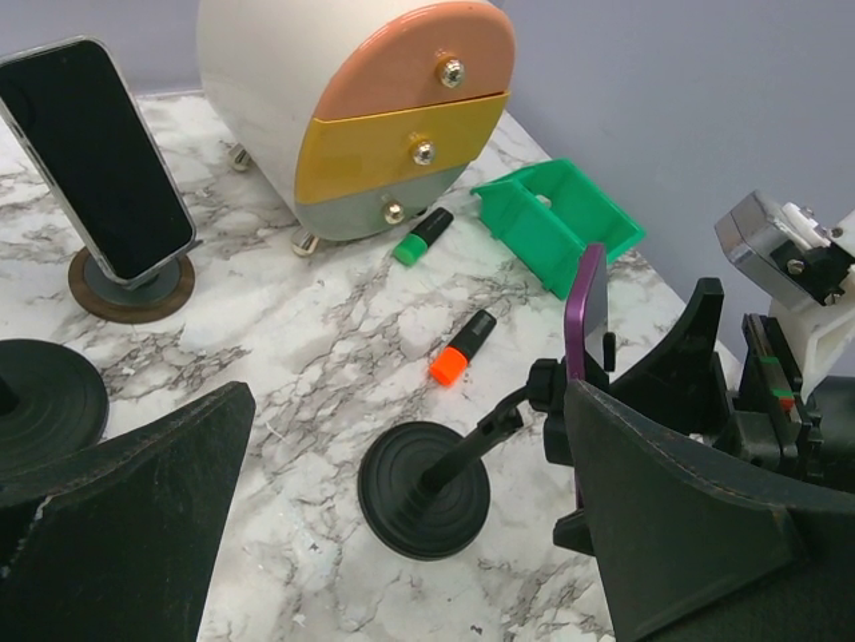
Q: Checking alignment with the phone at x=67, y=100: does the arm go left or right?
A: left
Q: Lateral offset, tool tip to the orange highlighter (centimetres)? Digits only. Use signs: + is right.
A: 4.3
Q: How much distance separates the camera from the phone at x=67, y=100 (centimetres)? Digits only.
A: 31.7
